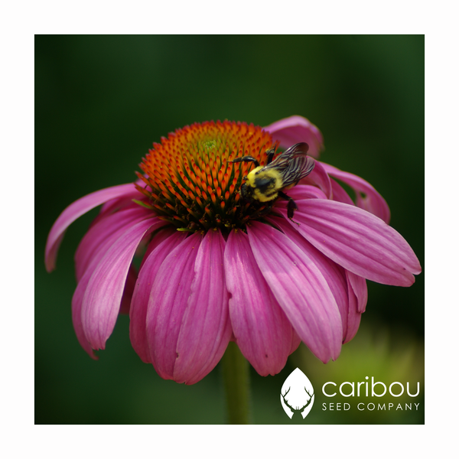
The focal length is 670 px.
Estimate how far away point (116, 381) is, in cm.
21.3
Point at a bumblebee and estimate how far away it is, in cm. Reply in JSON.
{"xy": [277, 175], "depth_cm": 15.1}
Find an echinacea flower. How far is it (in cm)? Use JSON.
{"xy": [229, 254], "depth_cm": 14.5}
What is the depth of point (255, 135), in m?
0.166
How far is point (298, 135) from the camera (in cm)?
19.5
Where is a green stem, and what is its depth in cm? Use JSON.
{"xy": [236, 385], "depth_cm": 16.5}
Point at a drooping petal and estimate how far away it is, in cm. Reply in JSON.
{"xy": [204, 314], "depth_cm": 13.8}
